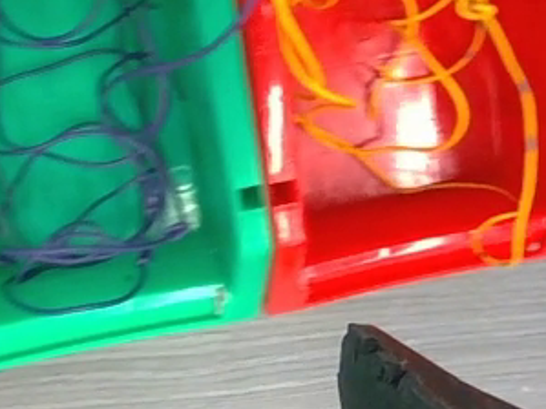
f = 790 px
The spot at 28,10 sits 27.8cm from the camera.
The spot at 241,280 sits 25.7cm from the camera.
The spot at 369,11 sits 30.6cm from the camera.
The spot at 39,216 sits 29.4cm from the camera.
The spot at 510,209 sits 29.8cm from the camera.
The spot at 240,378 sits 33.0cm from the camera.
